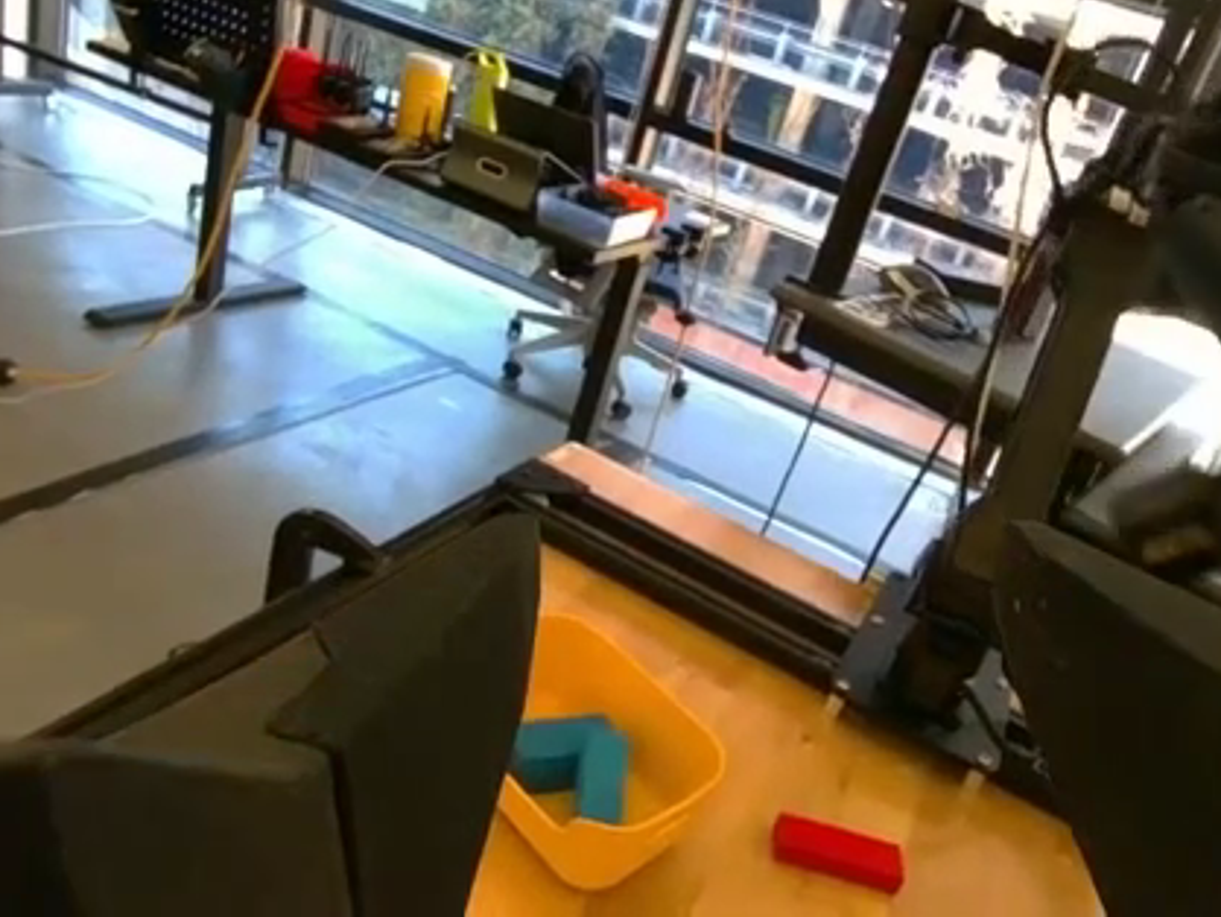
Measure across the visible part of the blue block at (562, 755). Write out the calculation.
Physical size ≈ 3.9 cm
Edges: (559, 718), (566, 791)
Apparent size = √((566 − 559)² + (791 − 718)²) = 73 px
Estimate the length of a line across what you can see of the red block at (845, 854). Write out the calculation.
Physical size ≈ 7.8 cm
Edges: (772, 833), (904, 871)
Apparent size = √((904 − 772)² + (871 − 833)²) = 137 px
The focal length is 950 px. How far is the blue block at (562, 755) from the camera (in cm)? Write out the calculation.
Depth = focal length × physical size / apparent size = 950 × 3.9 / 73 = 50.8 cm
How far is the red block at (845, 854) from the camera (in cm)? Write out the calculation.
Depth = focal length × physical size / apparent size = 950 × 7.8 / 137 = 54.1 cm
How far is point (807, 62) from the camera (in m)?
3.319
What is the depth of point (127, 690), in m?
0.494
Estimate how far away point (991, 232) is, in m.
3.112
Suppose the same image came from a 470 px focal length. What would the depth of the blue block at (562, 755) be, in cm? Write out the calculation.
Depth = focal length × physical size / apparent size = 470 × 3.9 / 73 = 25.1 cm
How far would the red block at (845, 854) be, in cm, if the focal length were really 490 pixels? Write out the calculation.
Depth = focal length × physical size / apparent size = 490 × 7.8 / 137 = 27.9 cm
